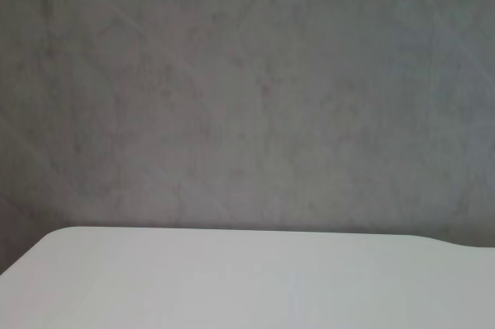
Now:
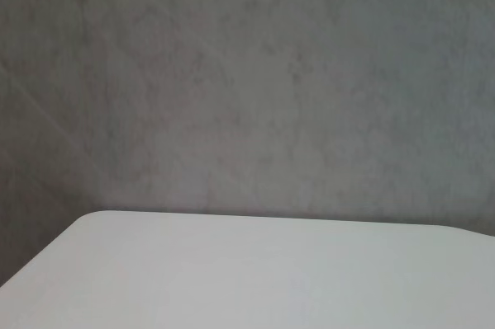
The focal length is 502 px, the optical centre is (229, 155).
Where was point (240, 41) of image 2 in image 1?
[207, 54]
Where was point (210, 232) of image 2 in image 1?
[180, 246]
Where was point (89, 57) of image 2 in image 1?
[55, 70]
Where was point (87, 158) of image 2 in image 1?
[54, 173]
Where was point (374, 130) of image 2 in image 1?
[343, 142]
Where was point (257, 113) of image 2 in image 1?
[226, 125]
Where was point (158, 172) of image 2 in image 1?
[127, 186]
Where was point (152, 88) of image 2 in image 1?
[120, 101]
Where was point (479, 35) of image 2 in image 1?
[444, 47]
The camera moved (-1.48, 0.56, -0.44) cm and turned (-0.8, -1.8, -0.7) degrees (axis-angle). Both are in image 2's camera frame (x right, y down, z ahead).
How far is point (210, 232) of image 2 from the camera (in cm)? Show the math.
In image 1: (180, 246)
Lens distortion: small
Without the rotation = (180, 246) rotated by (0.8, 1.8, 0.7) degrees = (195, 238)
Disparity in x = 195 − 210 = -15 px
Pixels from centre = 195 − 229 = -34 px
Depth = (focal length × move right − pixels from centre × move ahead) ÷ disparity = (502 × (-1.48) − (-34) × (-0.44)) ÷ (-15) = (-742.96 − 14.96) ÷ (-15) = -757.92 ÷ (-15) = 50.5 cm
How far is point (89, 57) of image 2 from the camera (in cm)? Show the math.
In image 1: (55, 70)
Lens distortion: small
Without the rotation = (55, 70) rotated by (0.8, 1.8, 0.7) degrees = (73, 62)
Disparity in x = 73 − 89 = -16 px
Pixels from centre = 73 − 229 = -156 px
Depth = (focal length × move right − pixels from centre × move ahead) ÷ disparity = (502 × (-1.48) − (-156) × (-0.44)) ÷ (-16) = (-742.96 − 68.64) ÷ (-16) = -811.6 ÷ (-16) = 50.7 cm
